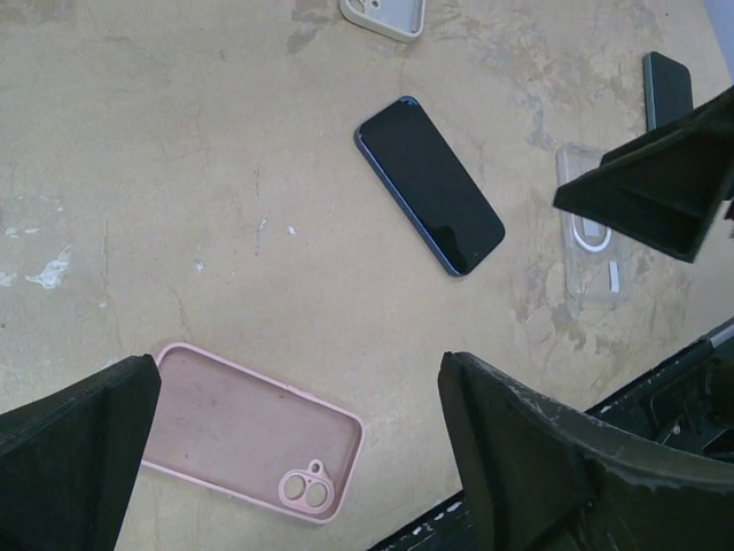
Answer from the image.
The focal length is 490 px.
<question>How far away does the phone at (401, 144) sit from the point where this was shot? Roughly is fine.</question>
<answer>16 in.</answer>
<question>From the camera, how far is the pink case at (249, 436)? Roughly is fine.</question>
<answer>13 in.</answer>
